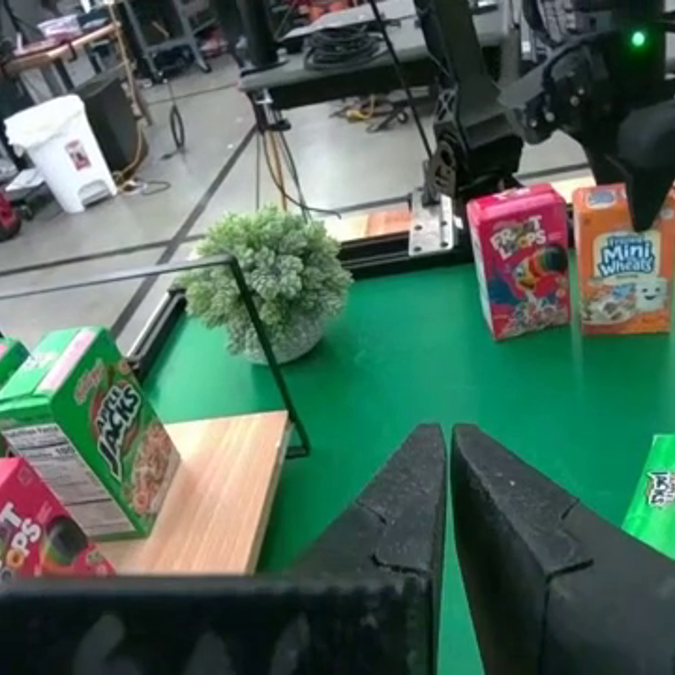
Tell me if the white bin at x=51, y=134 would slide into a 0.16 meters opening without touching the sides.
No
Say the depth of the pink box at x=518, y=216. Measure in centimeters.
48.2 centimeters
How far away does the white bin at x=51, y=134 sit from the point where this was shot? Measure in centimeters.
336.0 centimeters
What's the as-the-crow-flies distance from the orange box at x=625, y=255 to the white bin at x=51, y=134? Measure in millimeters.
3727 millimeters
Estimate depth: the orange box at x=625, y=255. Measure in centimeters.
46.9 centimeters
